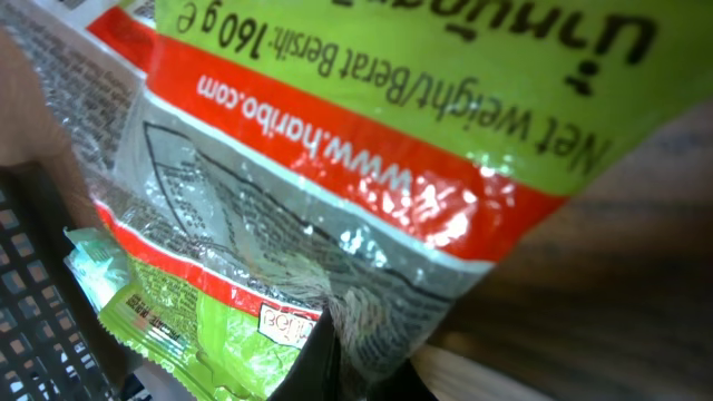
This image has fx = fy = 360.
- distance from camera to the spot at pixel (174,233) in centimetres? Answer in JSON.
- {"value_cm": 13.0}
- the spot at pixel (47,346) vs the spot at pixel (378,148), which is further away
Answer in JSON.
- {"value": "spot at pixel (47,346)"}
- I'd like the distance from the camera to the spot at pixel (510,297). [centimetres] Answer in JSON.
- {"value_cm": 7.3}
- need distance the spot at pixel (47,346) to the spot at pixel (174,233)
[centimetres] Answer in JSON.
- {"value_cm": 48.3}
- From where this photo was taken, how far away is the spot at pixel (351,279) in centimetres? Answer in JSON.
- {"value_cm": 7.6}
- Tell me how far into the scene the spot at pixel (445,363) sits, measured from the camera. [centimetres] Answer in JSON.
- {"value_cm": 9.4}
- Along the viewing direction, how far away is the spot at pixel (429,324) in centimetres? Answer in JSON.
- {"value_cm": 7.1}
- how far away is the spot at pixel (429,324) from the spot at pixel (351,279)
[centimetres] Answer in JSON.
- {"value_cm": 1.8}
